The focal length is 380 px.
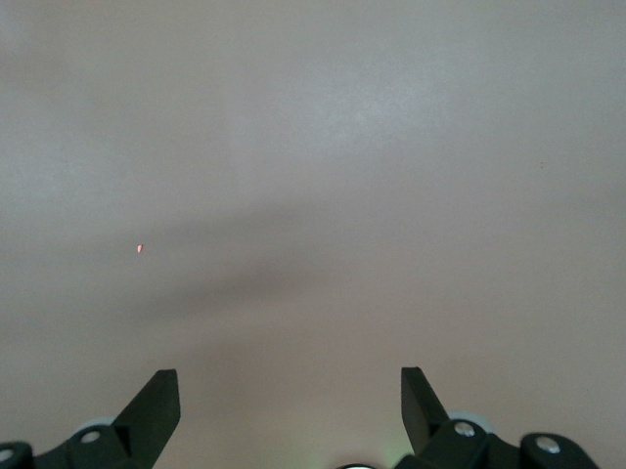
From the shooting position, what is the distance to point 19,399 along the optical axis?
2.189ft

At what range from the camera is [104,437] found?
103 millimetres

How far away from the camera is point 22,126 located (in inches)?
22.46

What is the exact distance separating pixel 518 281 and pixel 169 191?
0.590 m

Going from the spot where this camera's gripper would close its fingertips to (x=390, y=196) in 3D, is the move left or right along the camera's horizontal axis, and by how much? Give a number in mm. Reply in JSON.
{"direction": "right", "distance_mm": 130}

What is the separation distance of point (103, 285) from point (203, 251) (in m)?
0.182

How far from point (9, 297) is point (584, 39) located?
99.2 centimetres

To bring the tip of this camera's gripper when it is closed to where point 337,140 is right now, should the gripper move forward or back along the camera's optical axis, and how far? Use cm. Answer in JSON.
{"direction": "forward", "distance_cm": 41.6}

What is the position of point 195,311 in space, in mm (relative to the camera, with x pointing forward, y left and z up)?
(637, 203, -127)

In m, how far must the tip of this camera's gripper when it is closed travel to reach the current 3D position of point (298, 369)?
0.529

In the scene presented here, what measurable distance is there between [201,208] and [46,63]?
1.000 ft

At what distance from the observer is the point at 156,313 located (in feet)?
2.091

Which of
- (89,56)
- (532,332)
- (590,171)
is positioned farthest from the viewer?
(532,332)

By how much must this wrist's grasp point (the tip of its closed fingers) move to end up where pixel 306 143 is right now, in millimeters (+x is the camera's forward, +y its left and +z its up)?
(416, 3, 202)

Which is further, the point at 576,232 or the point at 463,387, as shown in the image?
the point at 463,387

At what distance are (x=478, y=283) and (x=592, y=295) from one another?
199mm

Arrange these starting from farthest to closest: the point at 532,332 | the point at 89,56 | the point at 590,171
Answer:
the point at 532,332 > the point at 590,171 > the point at 89,56

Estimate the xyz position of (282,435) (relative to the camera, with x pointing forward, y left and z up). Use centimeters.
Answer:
(69.0, 6.1, -36.6)

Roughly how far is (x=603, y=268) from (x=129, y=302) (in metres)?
0.795

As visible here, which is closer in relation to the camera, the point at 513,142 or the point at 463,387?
the point at 513,142

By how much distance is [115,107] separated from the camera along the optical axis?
566mm

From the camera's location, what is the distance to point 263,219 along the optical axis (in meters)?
0.605

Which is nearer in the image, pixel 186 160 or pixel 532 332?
pixel 186 160

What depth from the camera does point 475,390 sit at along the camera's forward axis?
675 mm

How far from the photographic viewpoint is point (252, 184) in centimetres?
59.3

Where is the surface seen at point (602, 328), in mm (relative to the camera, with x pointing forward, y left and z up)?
(651, -498, -161)

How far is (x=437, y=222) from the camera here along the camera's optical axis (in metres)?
0.608
